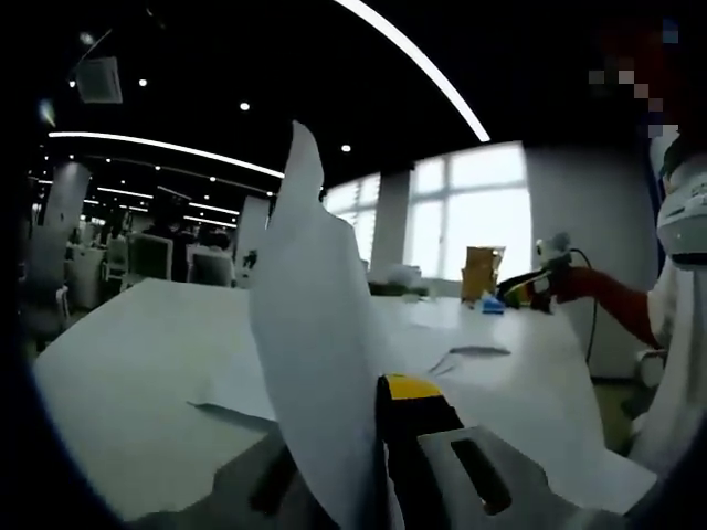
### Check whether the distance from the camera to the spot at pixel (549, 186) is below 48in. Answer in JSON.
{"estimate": false}

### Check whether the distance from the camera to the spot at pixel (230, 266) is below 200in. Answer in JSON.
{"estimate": true}

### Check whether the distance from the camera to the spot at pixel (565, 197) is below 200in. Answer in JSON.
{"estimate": true}

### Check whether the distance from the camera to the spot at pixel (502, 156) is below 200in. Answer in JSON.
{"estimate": true}

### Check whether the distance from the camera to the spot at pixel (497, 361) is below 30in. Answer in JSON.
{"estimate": true}

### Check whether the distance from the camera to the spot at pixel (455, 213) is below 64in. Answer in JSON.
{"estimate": false}

